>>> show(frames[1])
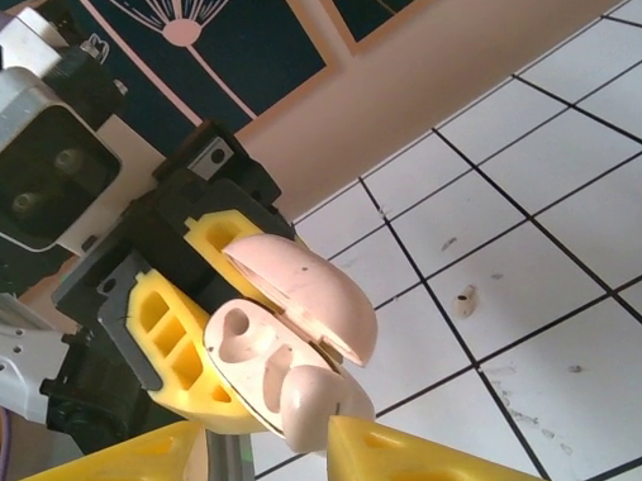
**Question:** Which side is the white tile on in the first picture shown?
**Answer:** right

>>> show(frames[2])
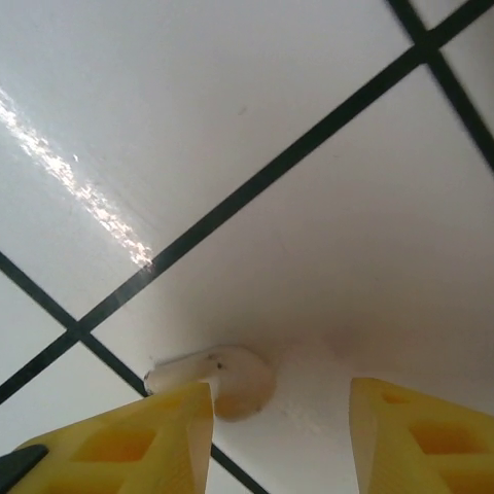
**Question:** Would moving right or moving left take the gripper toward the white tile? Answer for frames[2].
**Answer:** left

